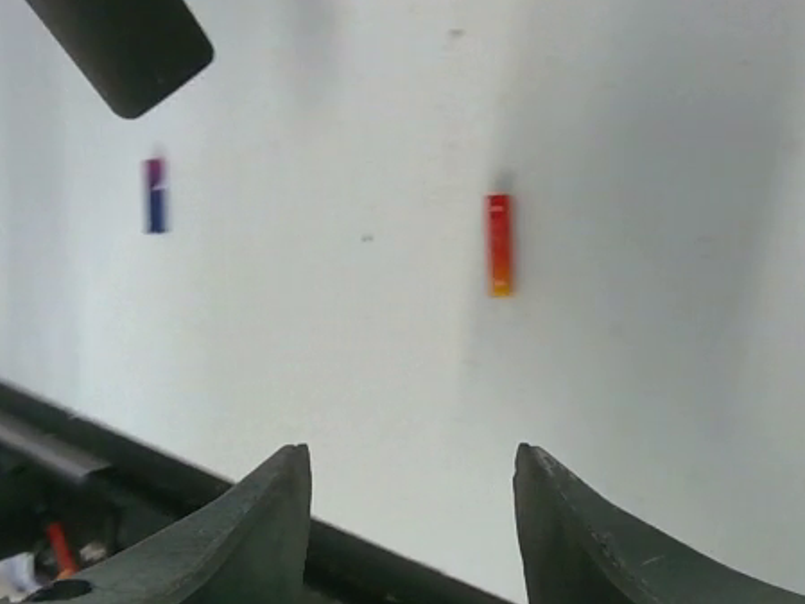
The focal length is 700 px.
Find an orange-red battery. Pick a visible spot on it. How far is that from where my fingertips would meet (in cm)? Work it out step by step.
Where the fingertips would meet: at (410, 462), depth ≈ 14.9 cm
Orange-red battery: at (499, 199), depth ≈ 29.3 cm
Ahead = object depth - fingertip depth = 29.3 - 14.9 = 14.4 cm
Right of the fingertips ≈ 3.6 cm
Down from the fingertips ≈ -9.3 cm
Total distance = √(ahead² + right² + down²) = √(14.4² + 3.6² + (-9.3)²) = 17.5 cm
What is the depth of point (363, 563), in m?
0.383
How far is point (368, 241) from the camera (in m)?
0.342
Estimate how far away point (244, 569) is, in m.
0.092
